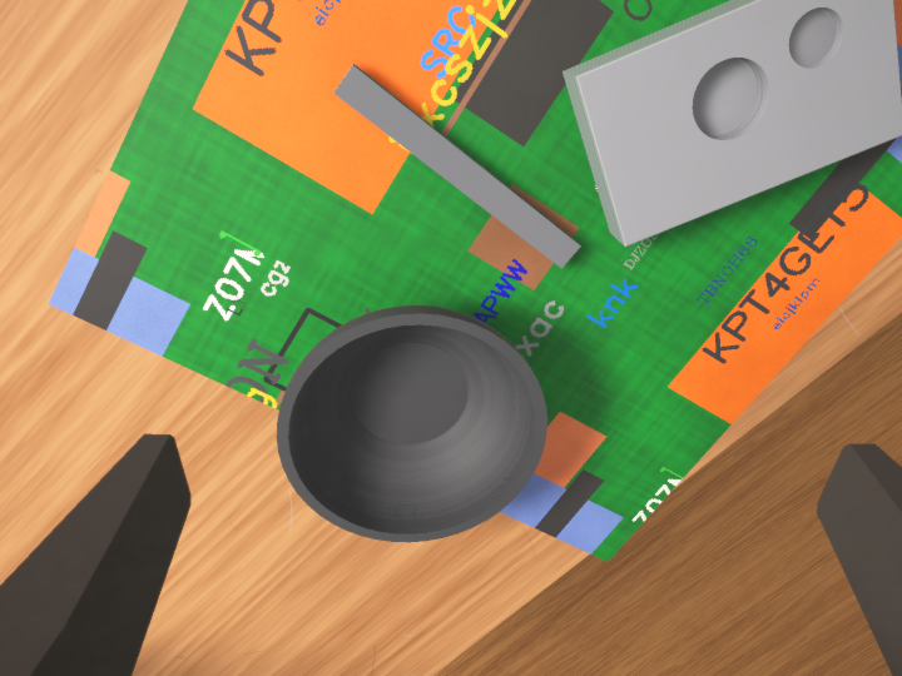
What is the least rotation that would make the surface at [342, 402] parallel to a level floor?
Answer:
~31°
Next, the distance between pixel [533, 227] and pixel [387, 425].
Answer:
~10 centimetres
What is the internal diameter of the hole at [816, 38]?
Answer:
~2 centimetres
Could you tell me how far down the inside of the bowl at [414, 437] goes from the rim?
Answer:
~3 centimetres
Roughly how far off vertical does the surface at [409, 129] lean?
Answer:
~90°
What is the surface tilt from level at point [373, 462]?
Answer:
~37°
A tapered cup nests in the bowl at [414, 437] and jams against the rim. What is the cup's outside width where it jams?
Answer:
~9 centimetres
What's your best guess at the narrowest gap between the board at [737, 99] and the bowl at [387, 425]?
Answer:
~5 centimetres
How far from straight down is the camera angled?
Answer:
~26°
